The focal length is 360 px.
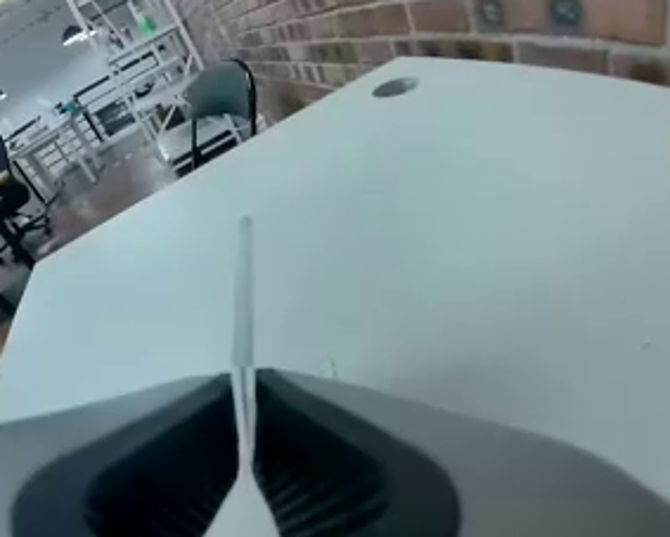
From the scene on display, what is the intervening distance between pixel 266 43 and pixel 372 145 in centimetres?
95.8

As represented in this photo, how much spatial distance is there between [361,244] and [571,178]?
14.9cm

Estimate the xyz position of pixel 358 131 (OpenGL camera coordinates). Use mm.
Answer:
(29, 141, -357)

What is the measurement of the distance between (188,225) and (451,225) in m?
0.239

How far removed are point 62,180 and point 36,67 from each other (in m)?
1.567

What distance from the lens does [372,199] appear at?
0.275 metres

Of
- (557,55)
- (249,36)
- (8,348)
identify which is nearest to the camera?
(8,348)

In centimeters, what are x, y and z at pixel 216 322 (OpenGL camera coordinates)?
(-7.8, -3.8, -23.2)

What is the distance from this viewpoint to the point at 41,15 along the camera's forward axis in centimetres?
263.4

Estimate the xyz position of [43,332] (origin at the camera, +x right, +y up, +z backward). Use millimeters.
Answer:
(-263, -73, -264)

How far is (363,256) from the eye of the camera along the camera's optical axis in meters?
0.238

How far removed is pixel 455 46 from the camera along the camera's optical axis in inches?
17.76

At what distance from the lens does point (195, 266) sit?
0.279 meters

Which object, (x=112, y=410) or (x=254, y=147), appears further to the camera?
(x=254, y=147)

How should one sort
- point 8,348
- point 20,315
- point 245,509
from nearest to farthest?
point 245,509 < point 8,348 < point 20,315

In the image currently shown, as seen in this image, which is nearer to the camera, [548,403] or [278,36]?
[548,403]

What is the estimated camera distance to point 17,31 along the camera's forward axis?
2.560m

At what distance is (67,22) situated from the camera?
2.873 m

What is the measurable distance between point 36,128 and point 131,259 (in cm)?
466.1

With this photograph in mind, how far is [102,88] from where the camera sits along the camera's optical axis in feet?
11.520

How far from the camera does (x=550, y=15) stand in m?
0.312

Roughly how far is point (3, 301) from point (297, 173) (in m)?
2.660
